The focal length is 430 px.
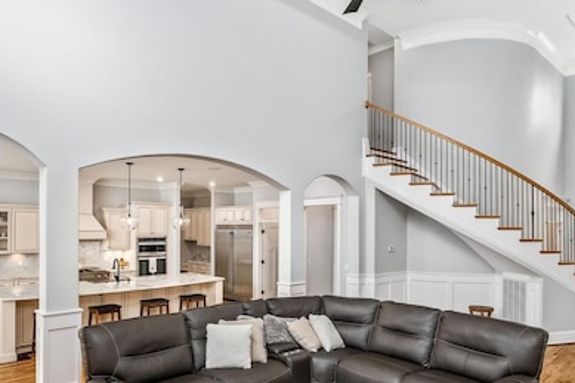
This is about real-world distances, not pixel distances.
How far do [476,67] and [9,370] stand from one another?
8218mm

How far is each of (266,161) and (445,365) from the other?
10.5ft

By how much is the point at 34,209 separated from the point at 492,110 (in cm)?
863

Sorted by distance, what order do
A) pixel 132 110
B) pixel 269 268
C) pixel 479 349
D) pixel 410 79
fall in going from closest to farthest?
1. pixel 479 349
2. pixel 132 110
3. pixel 410 79
4. pixel 269 268

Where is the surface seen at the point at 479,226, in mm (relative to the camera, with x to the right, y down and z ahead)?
(2784, 534, 6199)

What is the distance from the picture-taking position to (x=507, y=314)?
6575mm

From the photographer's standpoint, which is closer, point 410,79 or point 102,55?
point 102,55

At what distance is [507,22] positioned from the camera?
7526mm

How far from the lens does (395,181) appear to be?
267 inches

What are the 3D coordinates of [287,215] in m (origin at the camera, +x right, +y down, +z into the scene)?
(0.00, 0.35, 5.97)

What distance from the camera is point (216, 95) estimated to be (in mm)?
5155

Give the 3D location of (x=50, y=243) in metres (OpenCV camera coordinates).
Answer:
(-2.15, 0.48, 3.89)

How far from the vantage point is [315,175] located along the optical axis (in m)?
6.23

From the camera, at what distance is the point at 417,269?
24.5 ft

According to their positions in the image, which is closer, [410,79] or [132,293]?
[132,293]

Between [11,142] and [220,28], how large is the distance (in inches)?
104

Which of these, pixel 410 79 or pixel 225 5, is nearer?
pixel 225 5

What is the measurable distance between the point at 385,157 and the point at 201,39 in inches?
139

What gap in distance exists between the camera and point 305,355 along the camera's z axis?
4.16 meters

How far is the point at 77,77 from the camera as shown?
412 centimetres

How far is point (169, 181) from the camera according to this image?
961cm

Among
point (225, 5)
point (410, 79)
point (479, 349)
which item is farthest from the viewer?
point (410, 79)

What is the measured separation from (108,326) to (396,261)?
5.12 m
